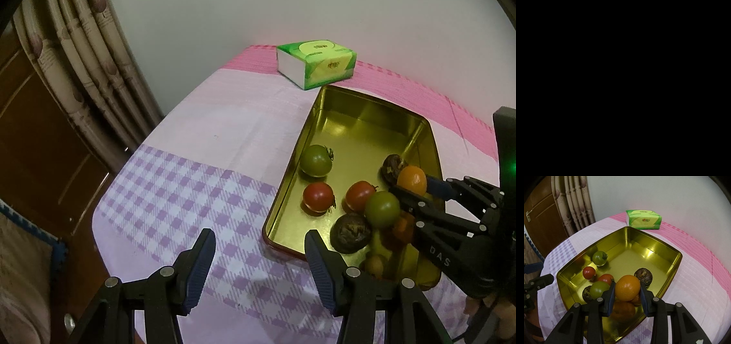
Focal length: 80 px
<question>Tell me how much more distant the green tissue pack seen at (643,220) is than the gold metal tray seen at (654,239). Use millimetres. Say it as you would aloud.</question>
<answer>seventy-four millimetres</answer>
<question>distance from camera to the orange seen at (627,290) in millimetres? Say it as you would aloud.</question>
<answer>ninety-five millimetres</answer>
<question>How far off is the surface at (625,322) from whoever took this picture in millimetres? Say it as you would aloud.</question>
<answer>one hundred fifteen millimetres</answer>
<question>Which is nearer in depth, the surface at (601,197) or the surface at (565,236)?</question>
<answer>the surface at (601,197)</answer>
